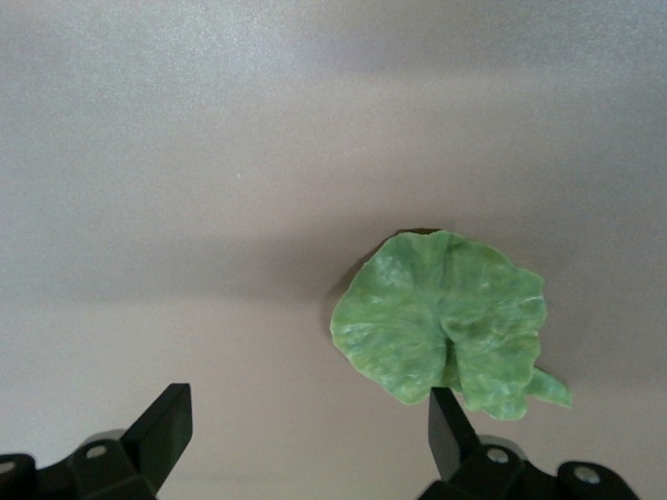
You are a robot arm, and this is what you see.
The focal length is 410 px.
The range offset of the spot at (632, 477) beyond the lettuce at (444, 317) is 0.056 m.
From the lens, the spot at (442, 190) is about 0.197 m away.
Weighing the spot at (247, 252) against the spot at (593, 421) for camera distance, the nearer is the spot at (247, 252).
Measured from the camera, the spot at (544, 390) is 0.245 m away.
Looking through the camera, the spot at (528, 110) is about 0.177 m away.
Measured from the camera, the spot at (194, 55) is 0.177 m away.
